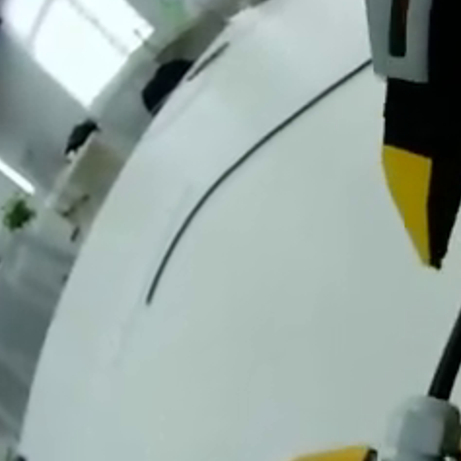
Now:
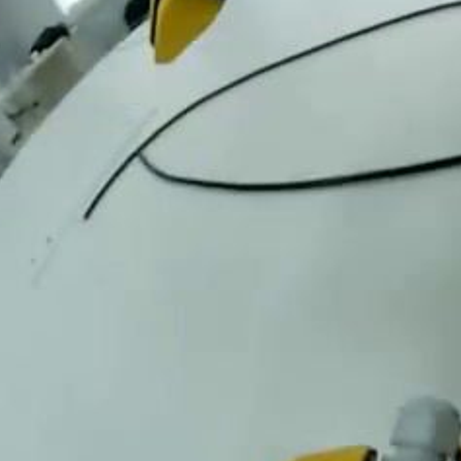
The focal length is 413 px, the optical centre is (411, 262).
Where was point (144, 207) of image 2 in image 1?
[194, 278]
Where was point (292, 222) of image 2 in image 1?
[310, 268]
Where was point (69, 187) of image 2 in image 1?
[132, 271]
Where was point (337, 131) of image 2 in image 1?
[336, 179]
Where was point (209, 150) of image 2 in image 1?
[243, 216]
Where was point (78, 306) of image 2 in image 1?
[158, 369]
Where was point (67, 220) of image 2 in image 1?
[134, 303]
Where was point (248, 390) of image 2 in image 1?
[292, 410]
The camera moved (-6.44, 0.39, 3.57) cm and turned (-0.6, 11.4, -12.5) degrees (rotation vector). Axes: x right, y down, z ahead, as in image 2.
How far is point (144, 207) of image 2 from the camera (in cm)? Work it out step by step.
Same point in image 1: (194, 278)
Lens distortion: too large to triangulate
Depth ≈ 32.8 cm
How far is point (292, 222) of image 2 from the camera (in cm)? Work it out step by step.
Same point in image 1: (310, 268)
Lens distortion: small
With the camera's turn undone = (310, 268) rotated by (0.6, -11.4, 12.5) degrees = (220, 231)
Parallax in x = 220 - 292 = -72 px
Pixels from centre = 220 - 411 = -191 px
Depth = (focal length × move right - pixels from centre × move ahead) / parallax = (413 × (-6.44) - (-191) × 3.57) / (-72) = (-2659.72 - (-681.87)) / (-72) = -1977.85 / (-72) = 27.5 cm
